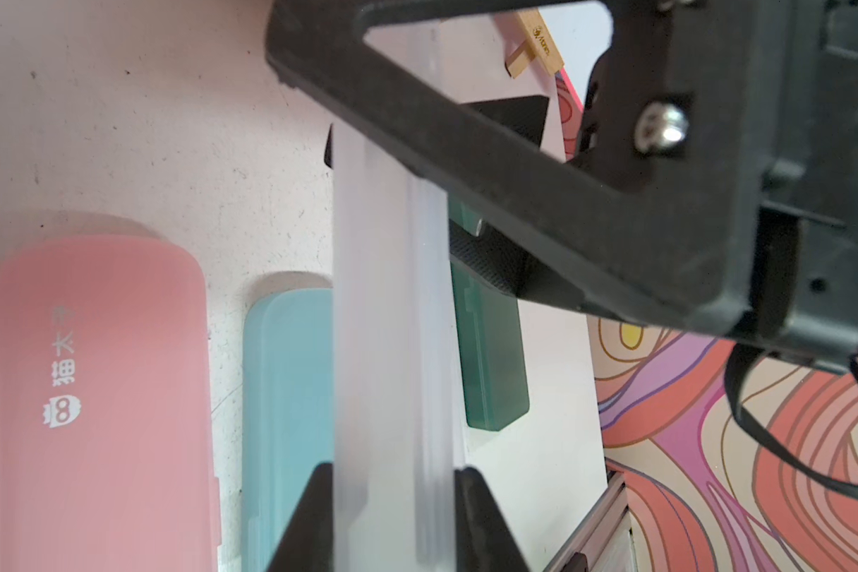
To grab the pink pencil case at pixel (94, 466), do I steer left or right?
Left

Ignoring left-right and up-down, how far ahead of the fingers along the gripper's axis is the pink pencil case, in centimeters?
Approx. 5.1 centimeters

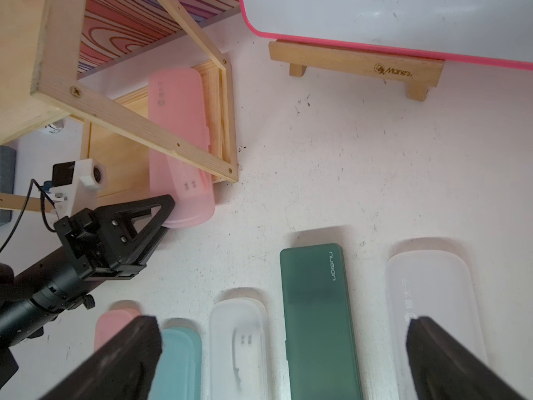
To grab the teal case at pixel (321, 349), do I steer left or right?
Right

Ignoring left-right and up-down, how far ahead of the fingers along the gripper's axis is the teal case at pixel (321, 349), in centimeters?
Approx. 10.2 centimeters

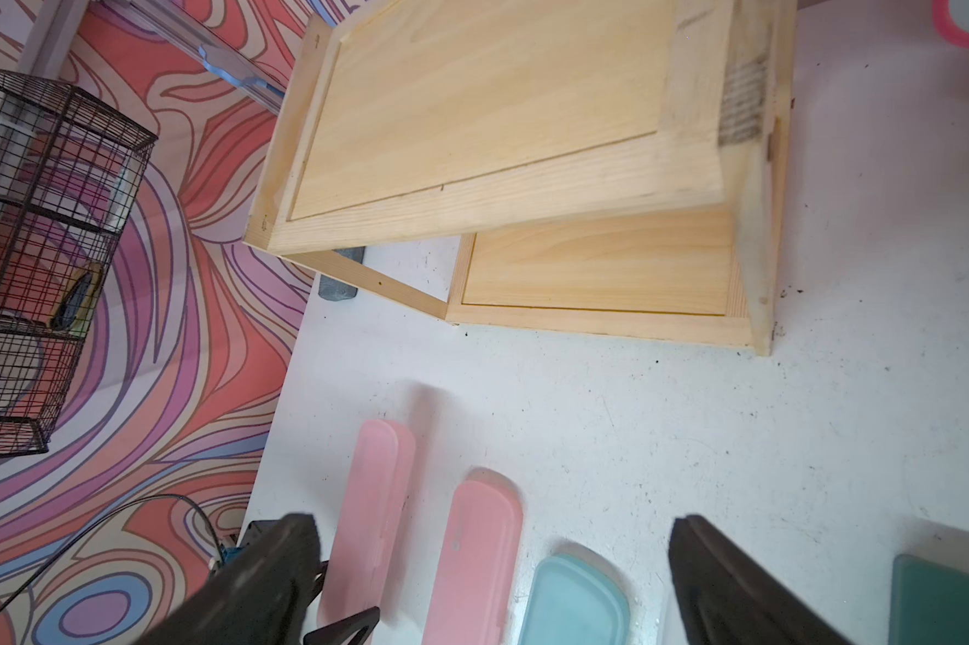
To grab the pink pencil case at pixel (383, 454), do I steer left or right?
Left

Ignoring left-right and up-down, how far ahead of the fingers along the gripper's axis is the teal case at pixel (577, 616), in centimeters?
Approx. 9.8 centimeters

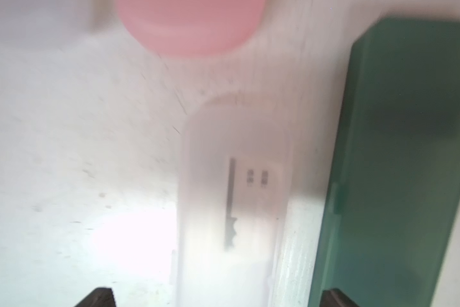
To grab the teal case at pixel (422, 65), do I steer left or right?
Right

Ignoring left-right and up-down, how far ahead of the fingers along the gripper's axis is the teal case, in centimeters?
Approx. 6.7 centimeters

